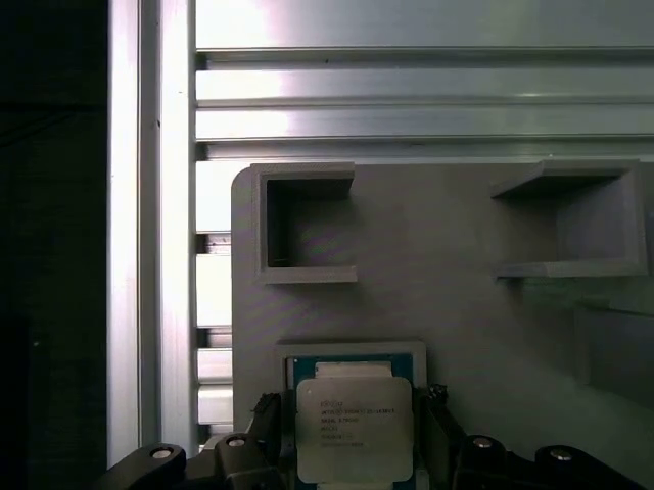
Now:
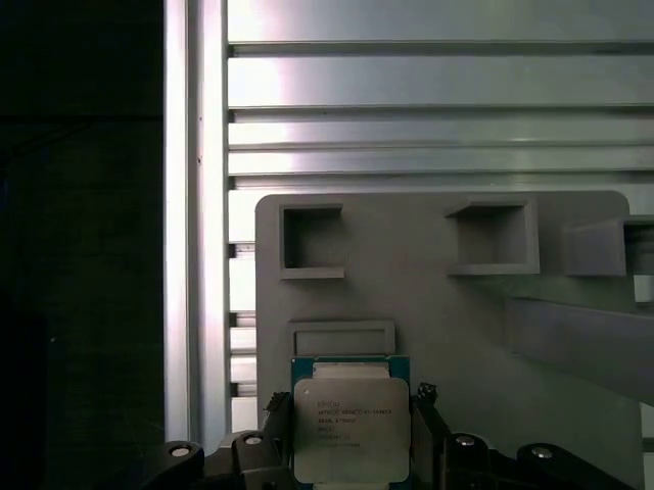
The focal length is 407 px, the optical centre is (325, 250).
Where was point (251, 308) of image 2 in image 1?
[227, 322]
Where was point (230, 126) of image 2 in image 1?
[199, 74]
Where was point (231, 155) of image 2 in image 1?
[200, 114]
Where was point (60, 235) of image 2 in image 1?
[44, 232]
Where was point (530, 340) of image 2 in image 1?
[622, 371]
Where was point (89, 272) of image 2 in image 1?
[74, 271]
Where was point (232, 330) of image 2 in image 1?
[200, 351]
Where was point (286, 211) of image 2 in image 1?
[270, 184]
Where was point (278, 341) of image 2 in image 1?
[262, 368]
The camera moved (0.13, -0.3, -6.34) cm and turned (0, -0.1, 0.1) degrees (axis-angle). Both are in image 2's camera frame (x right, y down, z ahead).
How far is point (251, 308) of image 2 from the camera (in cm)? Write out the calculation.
In image 1: (227, 322)
Lens distortion: small
Without the rotation = (227, 322) rotated by (0, 0.1, -0.1) degrees = (228, 322)
Shift in x = 228 - 251 = -23 px
Pixels from centre = 228 - 325 = -97 px
Depth = (focal length * move right - pixels from centre * move ahead) / shift = (407 * 0.13 - (-97) * (-6.34)) / (-23) = (52.91 - 614.98) / (-23) = -562.07 / (-23) = 24.4 cm
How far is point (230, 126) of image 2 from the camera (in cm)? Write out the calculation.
In image 1: (199, 74)
Lens distortion: small
Without the rotation = (199, 74) rotated by (0, 0.1, -0.1) degrees = (199, 74)
Shift in y = 74 - 126 = -52 px
Pixels from centre = 74 - 250 = -176 px
Depth = (focal length * move down - pixels from centre * move ahead) / shift = (407 * (-0.3) - (-176) * (-6.34)) / (-52) = (-122.1 - 1115.84) / (-52) = -1237.94 / (-52) = 23.8 cm
